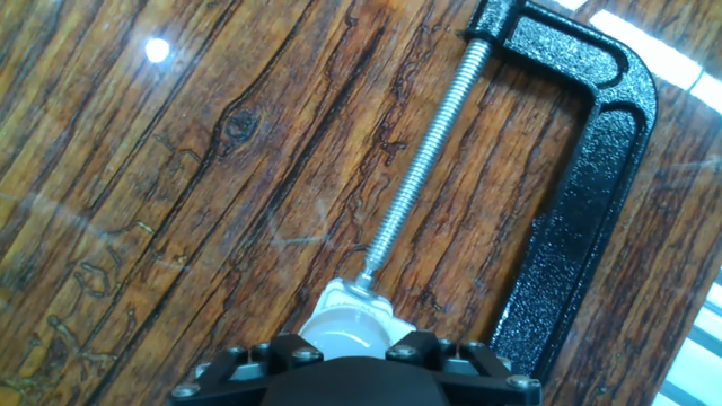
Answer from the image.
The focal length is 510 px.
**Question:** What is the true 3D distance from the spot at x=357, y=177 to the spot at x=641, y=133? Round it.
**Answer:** Taking depth into account, the spot at x=357, y=177 and the spot at x=641, y=133 are 18 cm apart.

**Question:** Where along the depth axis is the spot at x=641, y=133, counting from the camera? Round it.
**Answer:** From the lens, the spot at x=641, y=133 is about 32 cm away.

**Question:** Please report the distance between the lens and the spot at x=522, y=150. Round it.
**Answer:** From where the picture was taken, the spot at x=522, y=150 is about 34 cm away.

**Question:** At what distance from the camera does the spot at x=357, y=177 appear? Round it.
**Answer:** The depth of the spot at x=357, y=177 is 34 cm.

